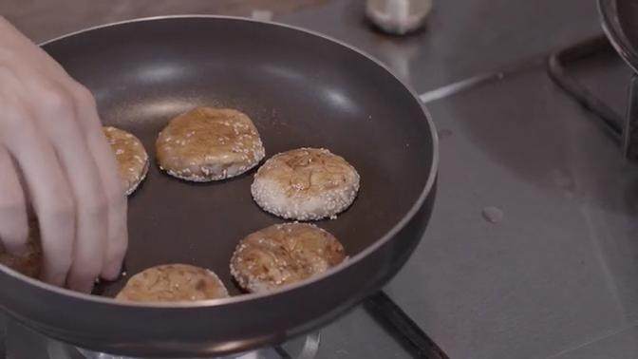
The distance separating the golden brown pastry @ (284, 255) and the sesame seed bun @ (173, 285) is roughly 7.0 cm.
The distance separating the spot at (281, 156) and the spot at (449, 132) is roughly 15.0 cm.
The distance separating the spot at (511, 32) and the spot at (267, 188) is roughly 30.7 cm.
Ranking the spot at (267, 188) and the spot at (511, 32) by depth, the farther comes out as the spot at (511, 32).
Seen from the camera, the golden brown pastry @ (284, 255) lies at a depth of 82.6 cm.
Relative to the camera, the sesame seed bun @ (173, 285) sits at a depth of 79.3 cm.
From where the picture was taken, the spot at (449, 132) is about 99.9 cm away.
